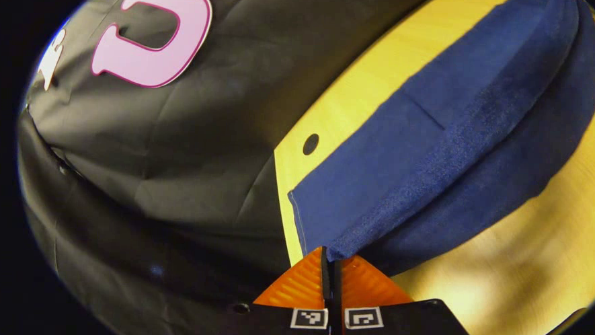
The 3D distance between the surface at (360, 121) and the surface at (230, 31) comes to 0.345 m.
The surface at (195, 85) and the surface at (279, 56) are 0.205 m apart.
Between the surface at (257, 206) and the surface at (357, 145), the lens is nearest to the surface at (357, 145).
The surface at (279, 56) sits 0.419 m from the camera.
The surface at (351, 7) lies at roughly 0.344 m from the camera.
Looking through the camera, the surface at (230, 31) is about 0.345 m away.
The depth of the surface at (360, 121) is 0.381 m.
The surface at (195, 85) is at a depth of 0.423 m.
